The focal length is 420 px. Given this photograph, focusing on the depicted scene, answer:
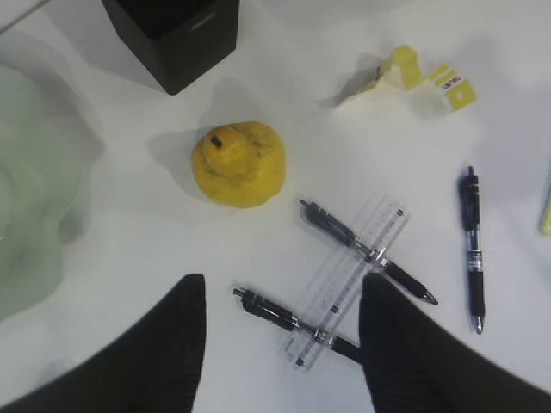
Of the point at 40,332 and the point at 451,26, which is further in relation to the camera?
the point at 451,26

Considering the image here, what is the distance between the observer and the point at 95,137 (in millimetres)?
350

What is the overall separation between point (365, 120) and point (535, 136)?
0.17m

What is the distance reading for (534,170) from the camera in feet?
1.31

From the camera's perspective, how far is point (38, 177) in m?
0.33

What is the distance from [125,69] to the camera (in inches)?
14.17

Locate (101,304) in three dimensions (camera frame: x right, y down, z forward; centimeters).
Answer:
(-13.7, 8.8, 33.4)

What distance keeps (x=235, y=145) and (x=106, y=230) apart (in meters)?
0.14

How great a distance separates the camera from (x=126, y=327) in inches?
13.20

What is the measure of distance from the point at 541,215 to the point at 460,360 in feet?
1.25

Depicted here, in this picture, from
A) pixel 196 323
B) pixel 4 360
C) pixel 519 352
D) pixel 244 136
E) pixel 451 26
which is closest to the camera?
pixel 196 323

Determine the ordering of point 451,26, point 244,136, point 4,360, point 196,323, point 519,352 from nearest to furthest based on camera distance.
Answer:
point 196,323 → point 244,136 → point 4,360 → point 519,352 → point 451,26

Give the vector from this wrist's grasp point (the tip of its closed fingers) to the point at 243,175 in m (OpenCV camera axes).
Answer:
(-0.025, -0.044, 0.175)

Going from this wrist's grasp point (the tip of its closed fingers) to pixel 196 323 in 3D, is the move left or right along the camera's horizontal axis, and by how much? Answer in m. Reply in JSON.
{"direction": "left", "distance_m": 0.022}

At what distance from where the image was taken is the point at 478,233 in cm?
37.6

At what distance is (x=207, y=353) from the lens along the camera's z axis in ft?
1.12

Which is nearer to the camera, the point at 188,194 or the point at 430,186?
the point at 188,194

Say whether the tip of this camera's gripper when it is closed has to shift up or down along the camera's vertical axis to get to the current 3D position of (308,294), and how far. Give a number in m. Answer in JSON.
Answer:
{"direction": "down", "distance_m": 0.054}

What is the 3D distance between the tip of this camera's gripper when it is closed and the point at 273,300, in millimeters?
238

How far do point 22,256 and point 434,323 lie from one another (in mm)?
325

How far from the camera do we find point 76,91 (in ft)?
1.16

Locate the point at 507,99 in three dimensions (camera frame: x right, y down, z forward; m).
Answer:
(0.219, -0.088, 0.403)

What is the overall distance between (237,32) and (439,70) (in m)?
0.18

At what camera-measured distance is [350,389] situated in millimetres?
352

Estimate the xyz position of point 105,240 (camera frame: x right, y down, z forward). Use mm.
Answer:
(-136, 38, 341)

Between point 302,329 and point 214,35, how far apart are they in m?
0.24

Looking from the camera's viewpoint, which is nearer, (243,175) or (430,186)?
(243,175)
